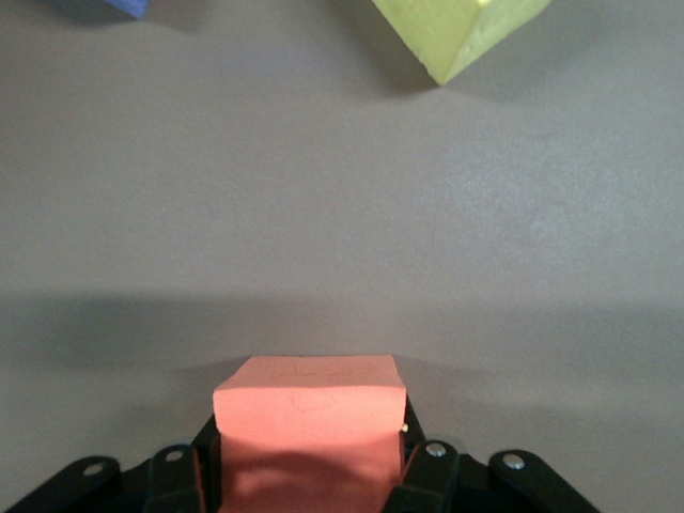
Work out how far point (495, 234) is from the camera's viewpoint. Use inches.
Answer: As far as I can tell, point (495, 234) is 7.3in from the camera.
Work out how far the orange block at (308, 433) is from the camera's viewpoint. Use inches.
Answer: As far as I can tell, the orange block at (308, 433) is 4.8in from the camera.
Work out how far point (219, 104) is from the camera's viewpoint. Use inches.
Answer: As far as I can tell, point (219, 104) is 7.3in from the camera.
